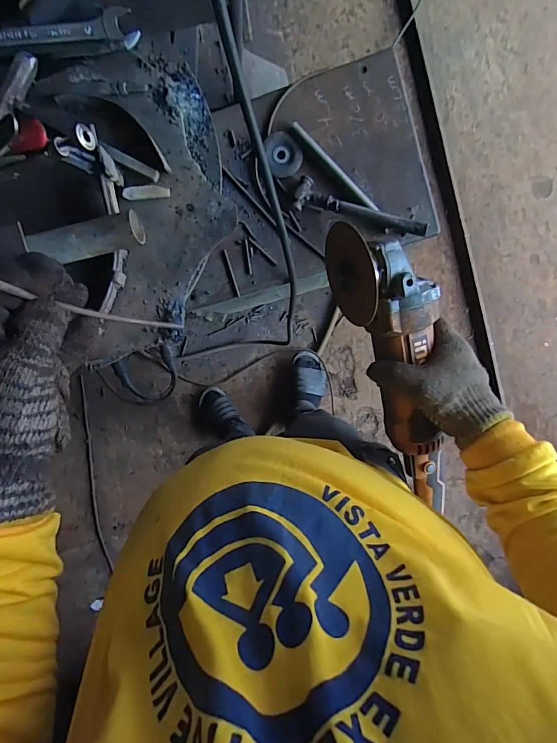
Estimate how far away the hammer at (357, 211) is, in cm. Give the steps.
Opposite edges: (296, 186), (424, 237)
Physical span parallel to the image plane ≈ 23.7 cm
Span in pixels = √((424 − 296)² + (237 − 186)²) = 138 px
Focal length ≈ 400 px
Depth = focal length × physical span ÷ span in pixels = 400 × 23.7 ÷ 138 = 68.7 cm
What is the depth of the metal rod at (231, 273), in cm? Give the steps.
Opposite edges: (223, 249), (237, 297)
Physical span parallel to the image plane ≈ 9.2 cm
Span in pixels = √((237 − 223)² + (297 − 249)²) = 50 px
Depth = focal length × physical span ÷ span in pixels = 400 × 9.2 ÷ 50 = 73.6 cm
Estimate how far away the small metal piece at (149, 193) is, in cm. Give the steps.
Opposite edges: (121, 195), (170, 190)
Physical span parallel to the image plane ≈ 5.1 cm
Span in pixels = √((170 − 121)² + (195 − 190)²) = 49 px
Depth = focal length × physical span ÷ span in pixels = 400 × 5.1 ÷ 49 = 41.6 cm
